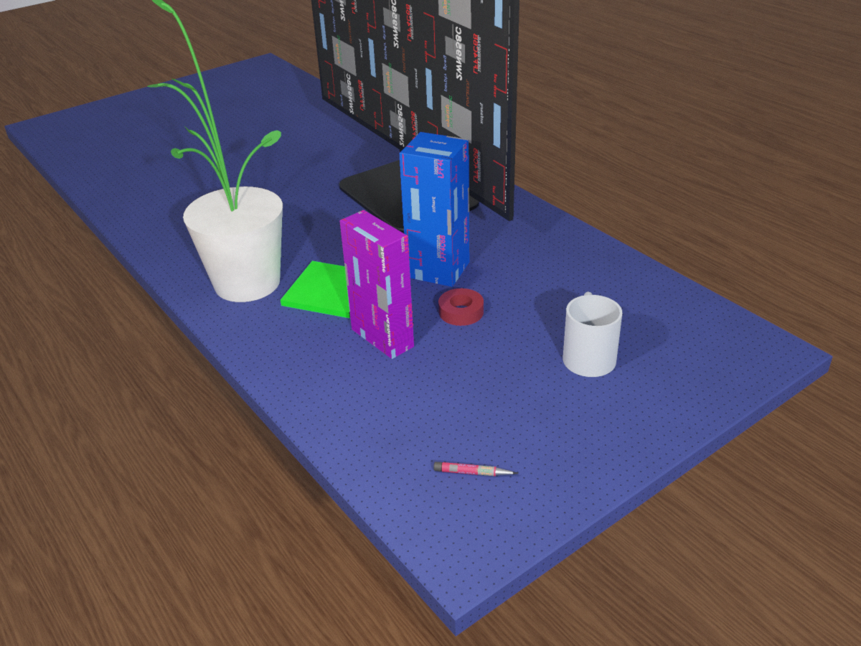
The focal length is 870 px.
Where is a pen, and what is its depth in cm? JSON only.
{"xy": [471, 469], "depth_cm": 98.1}
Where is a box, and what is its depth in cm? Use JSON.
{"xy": [436, 207], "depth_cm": 121.3}
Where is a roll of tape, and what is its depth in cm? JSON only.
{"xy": [460, 314], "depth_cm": 119.9}
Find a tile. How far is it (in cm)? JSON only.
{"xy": [320, 290], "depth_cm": 127.3}
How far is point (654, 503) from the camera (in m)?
1.886
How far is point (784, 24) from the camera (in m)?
4.266
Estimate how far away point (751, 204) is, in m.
2.889
